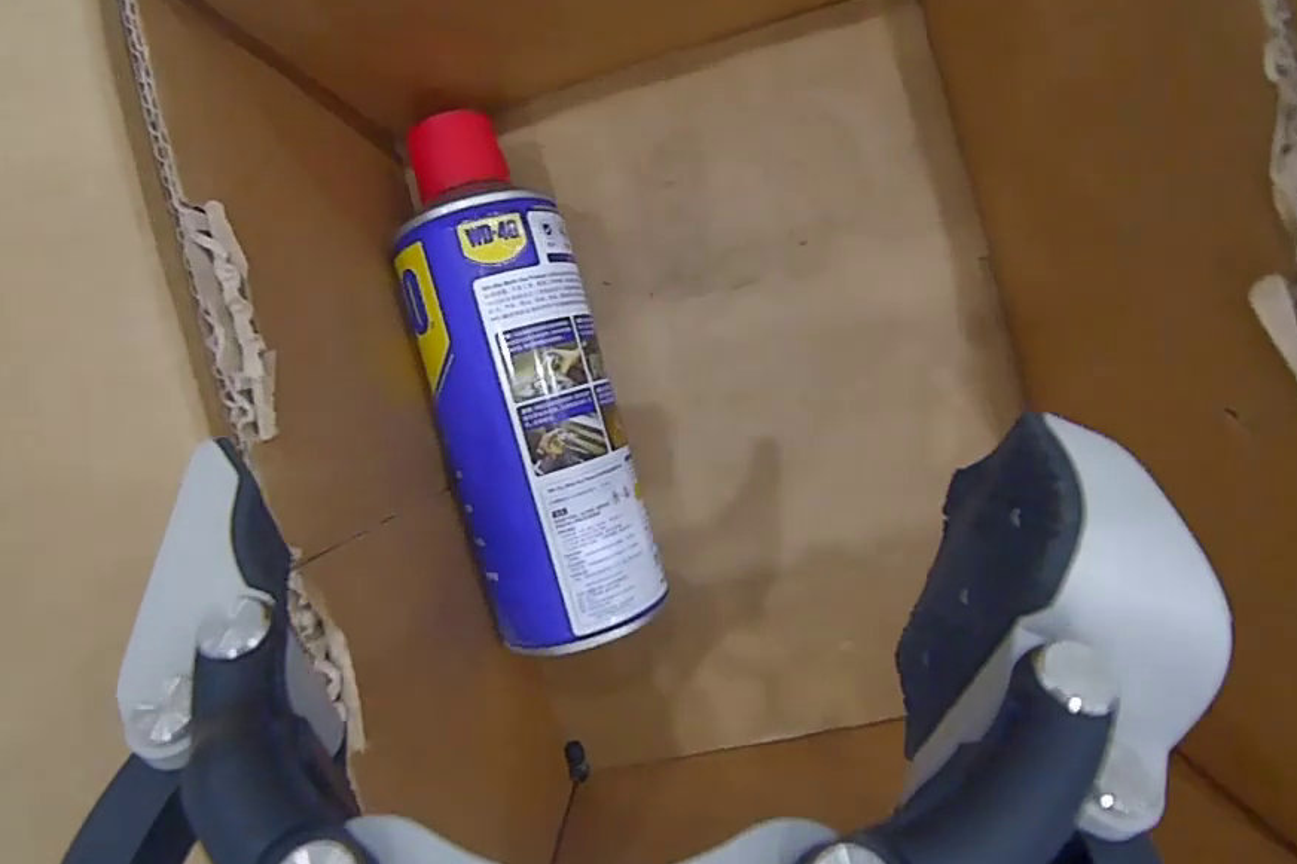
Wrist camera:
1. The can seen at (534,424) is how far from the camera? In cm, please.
23.5 centimeters
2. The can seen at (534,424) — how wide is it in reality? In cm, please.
6.2 centimeters
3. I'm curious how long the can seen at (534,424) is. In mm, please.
192 millimeters
